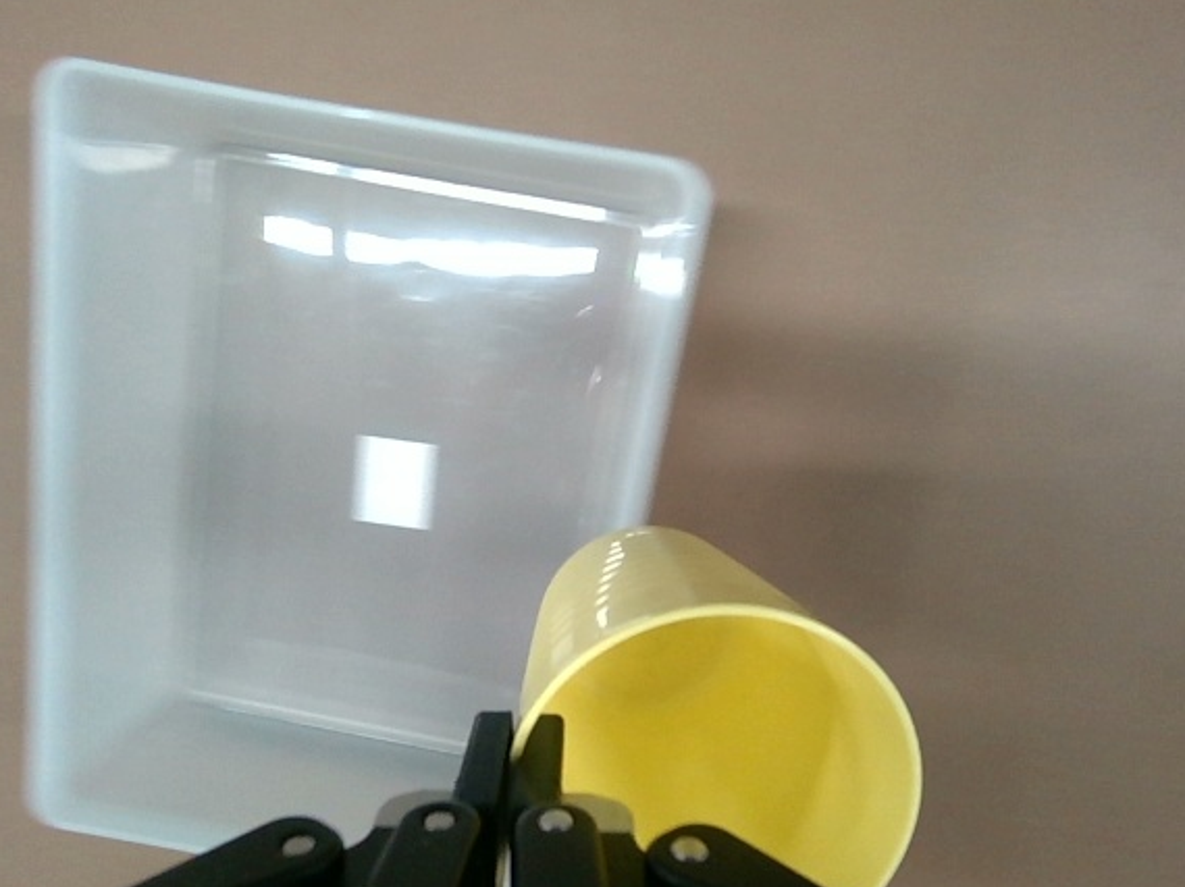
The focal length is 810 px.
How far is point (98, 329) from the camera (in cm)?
34.4
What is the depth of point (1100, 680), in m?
0.421
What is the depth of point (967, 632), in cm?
41.9
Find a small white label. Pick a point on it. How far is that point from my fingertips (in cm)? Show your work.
Where the fingertips would meet: pixel (517, 789), depth ≈ 16.4 cm
Small white label: pixel (396, 485), depth ≈ 41.8 cm
Ahead = object depth - fingertip depth = 41.8 - 16.4 = 25.4 cm
Right of the fingertips ≈ -7.9 cm
Down from the fingertips ≈ -6.2 cm
Straight-line distance = √(ahead² + right² + down²) = √(25.4² + (-7.9)² + (-6.2)²) = 27.3 cm
